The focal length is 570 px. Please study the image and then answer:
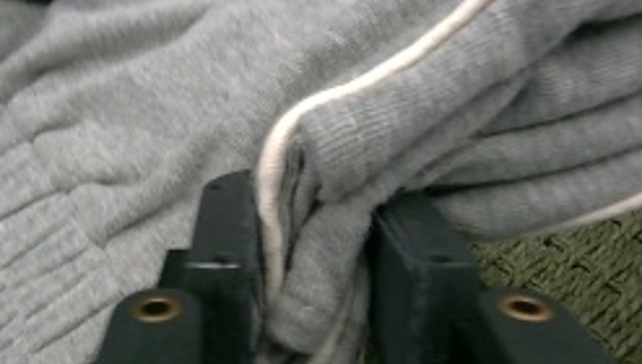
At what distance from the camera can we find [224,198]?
8.8cm

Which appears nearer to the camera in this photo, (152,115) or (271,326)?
(271,326)

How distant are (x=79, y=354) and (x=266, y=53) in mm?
68

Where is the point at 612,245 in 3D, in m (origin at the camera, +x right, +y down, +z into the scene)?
(0.114, 0.025, 0.236)

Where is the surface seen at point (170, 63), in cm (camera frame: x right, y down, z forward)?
(-3.4, -2.7, 12.4)

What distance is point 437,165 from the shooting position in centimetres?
9.7

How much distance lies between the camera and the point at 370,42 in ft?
0.30

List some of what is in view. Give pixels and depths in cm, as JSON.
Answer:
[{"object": "garment", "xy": [100, 66], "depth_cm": 14.7}]

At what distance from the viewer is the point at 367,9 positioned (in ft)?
0.30

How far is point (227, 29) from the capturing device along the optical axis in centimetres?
11.6

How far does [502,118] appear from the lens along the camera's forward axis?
0.10m

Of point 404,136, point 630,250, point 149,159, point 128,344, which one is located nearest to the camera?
point 128,344

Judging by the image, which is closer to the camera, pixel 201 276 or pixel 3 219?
pixel 201 276

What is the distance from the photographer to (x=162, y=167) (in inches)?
4.33

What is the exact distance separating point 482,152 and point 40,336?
9.3cm

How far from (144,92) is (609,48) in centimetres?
9.1

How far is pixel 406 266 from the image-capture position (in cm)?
7.7

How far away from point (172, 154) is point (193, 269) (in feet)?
0.14
